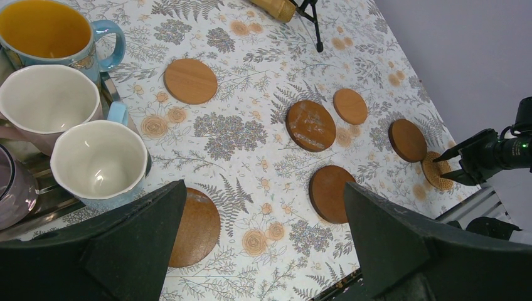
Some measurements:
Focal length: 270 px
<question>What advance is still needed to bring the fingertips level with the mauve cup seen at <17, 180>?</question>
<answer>69 millimeters</answer>
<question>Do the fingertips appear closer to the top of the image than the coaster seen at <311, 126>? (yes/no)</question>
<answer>no</answer>
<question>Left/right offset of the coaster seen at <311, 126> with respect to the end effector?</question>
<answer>right 88 millimeters</answer>
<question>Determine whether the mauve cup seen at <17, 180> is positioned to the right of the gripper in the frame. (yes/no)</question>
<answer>no</answer>
